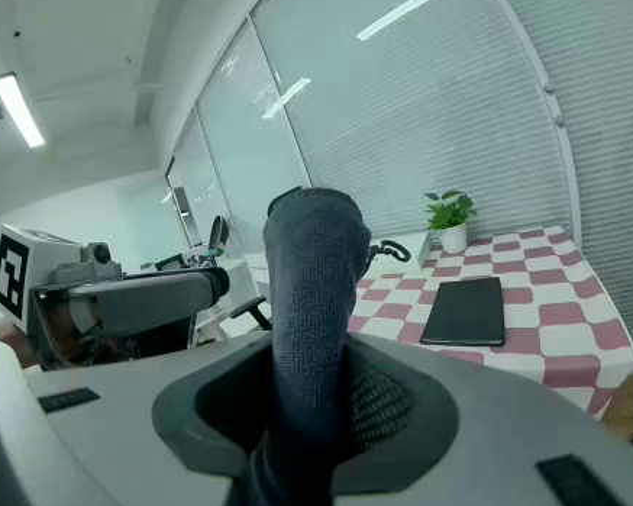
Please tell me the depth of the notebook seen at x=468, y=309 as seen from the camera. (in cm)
40.5 centimeters
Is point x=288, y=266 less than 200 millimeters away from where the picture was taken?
Yes
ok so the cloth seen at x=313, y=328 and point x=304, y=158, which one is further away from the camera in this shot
Point x=304, y=158
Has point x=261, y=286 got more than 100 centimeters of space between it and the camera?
Yes
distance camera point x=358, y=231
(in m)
0.102 meters
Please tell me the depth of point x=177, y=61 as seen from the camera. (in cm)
154.4 centimeters
